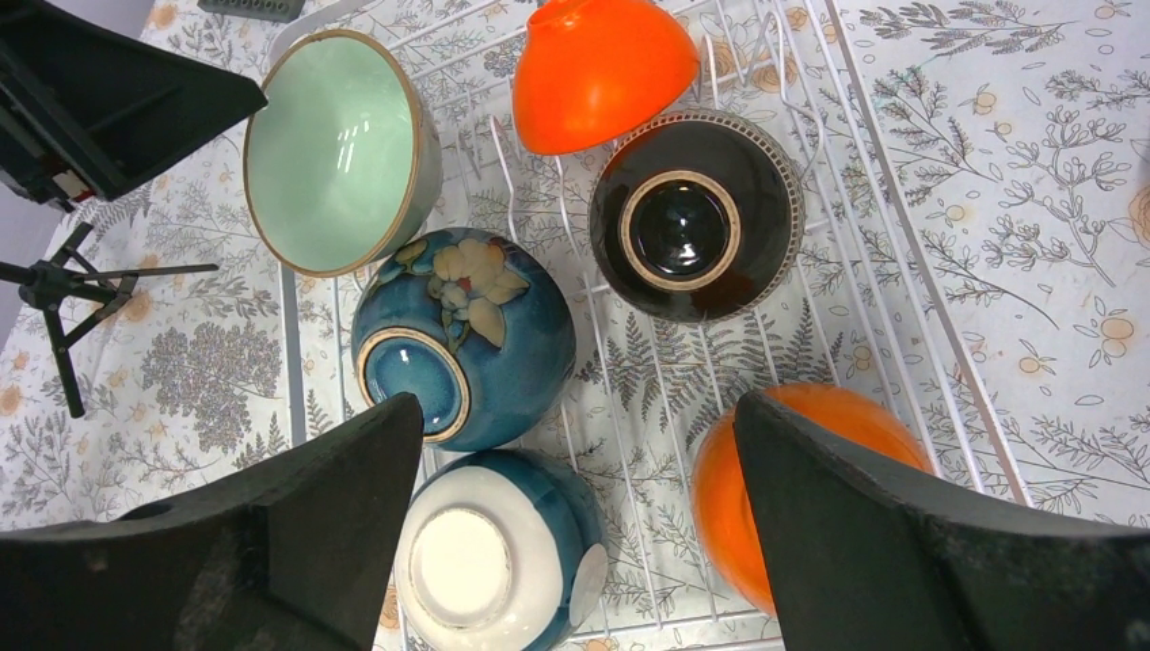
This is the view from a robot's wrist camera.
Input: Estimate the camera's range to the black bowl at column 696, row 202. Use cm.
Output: 25.6cm.
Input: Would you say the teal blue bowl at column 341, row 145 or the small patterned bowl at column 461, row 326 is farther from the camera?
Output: The teal blue bowl.
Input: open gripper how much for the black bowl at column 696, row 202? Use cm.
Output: 10.0cm.
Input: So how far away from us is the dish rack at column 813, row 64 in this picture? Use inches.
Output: 14.4in.
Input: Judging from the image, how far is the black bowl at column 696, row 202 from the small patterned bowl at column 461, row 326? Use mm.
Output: 118mm.
